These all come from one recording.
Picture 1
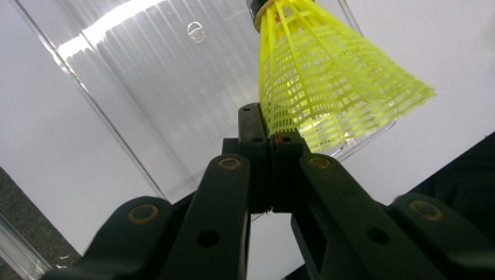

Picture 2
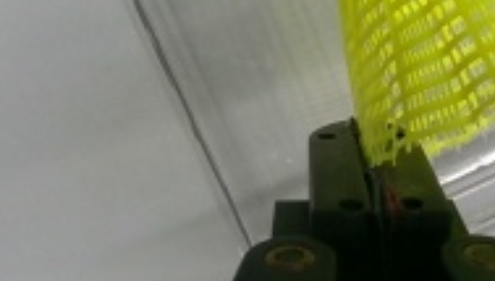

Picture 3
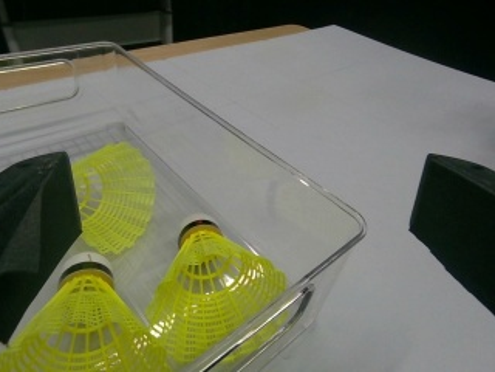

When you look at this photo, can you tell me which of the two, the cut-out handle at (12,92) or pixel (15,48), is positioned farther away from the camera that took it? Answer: pixel (15,48)
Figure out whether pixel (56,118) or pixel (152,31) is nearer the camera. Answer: pixel (56,118)
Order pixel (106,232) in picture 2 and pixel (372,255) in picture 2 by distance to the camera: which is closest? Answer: pixel (372,255) in picture 2
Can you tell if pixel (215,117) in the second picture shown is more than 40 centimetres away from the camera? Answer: no
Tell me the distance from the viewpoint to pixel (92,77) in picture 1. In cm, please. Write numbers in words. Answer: twenty centimetres
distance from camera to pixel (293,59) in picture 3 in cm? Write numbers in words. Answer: fifty-two centimetres
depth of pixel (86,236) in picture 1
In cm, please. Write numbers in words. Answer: twenty-two centimetres
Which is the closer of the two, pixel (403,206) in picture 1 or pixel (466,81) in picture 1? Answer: pixel (403,206) in picture 1
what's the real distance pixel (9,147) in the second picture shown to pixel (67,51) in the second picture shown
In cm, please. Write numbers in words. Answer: three centimetres
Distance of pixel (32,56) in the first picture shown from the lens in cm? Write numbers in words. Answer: nineteen centimetres
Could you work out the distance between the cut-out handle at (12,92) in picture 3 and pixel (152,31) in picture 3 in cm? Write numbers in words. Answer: one hundred sixty-one centimetres
